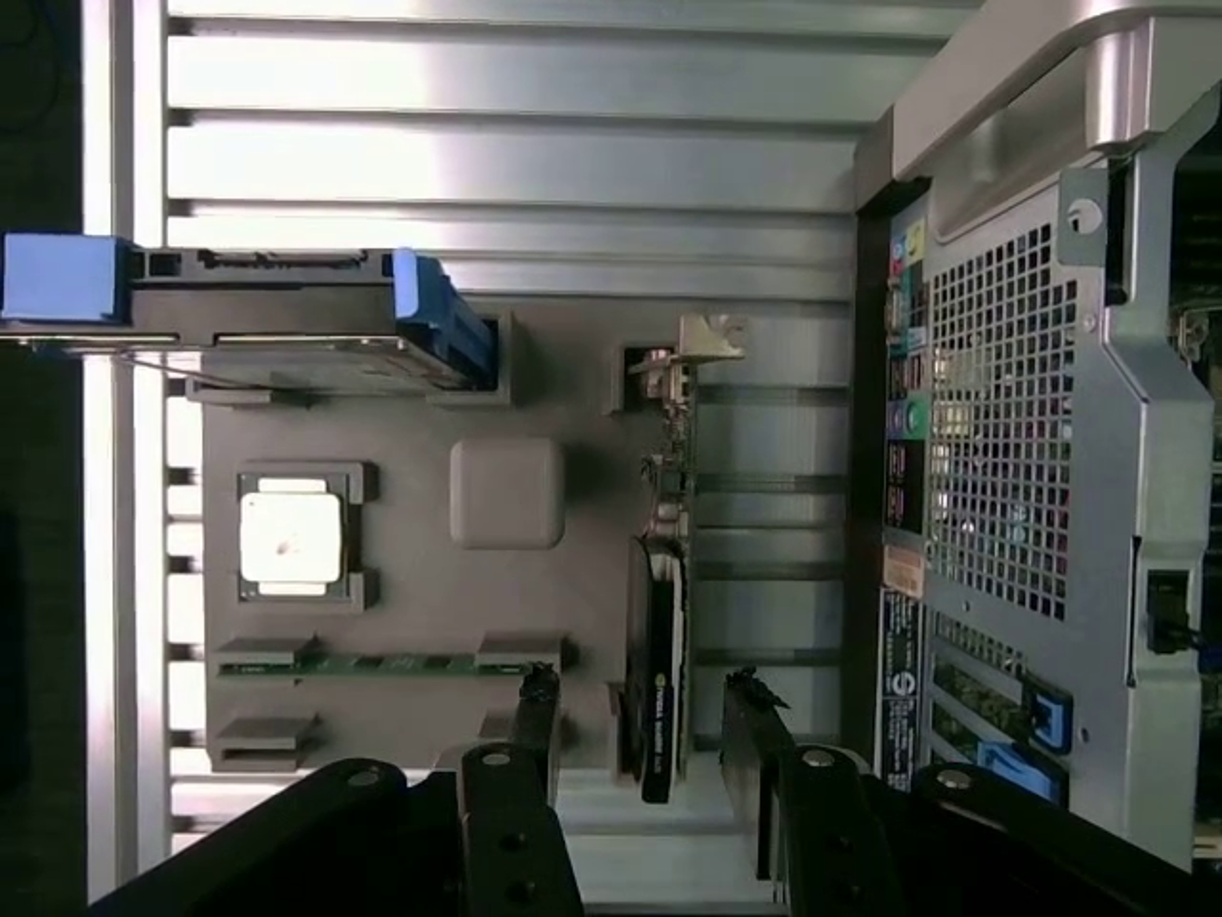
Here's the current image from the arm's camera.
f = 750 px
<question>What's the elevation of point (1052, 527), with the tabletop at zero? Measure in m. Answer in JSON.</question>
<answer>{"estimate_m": 0.136}</answer>
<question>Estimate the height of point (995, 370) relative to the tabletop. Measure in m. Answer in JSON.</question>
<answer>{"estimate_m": 0.102}</answer>
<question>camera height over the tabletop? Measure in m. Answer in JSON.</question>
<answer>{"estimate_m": 0.339}</answer>
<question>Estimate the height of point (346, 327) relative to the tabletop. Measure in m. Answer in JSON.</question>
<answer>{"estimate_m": 0.156}</answer>
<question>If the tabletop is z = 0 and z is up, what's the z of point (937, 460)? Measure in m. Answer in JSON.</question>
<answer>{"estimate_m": 0.065}</answer>
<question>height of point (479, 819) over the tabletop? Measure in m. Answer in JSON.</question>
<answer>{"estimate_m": 0.253}</answer>
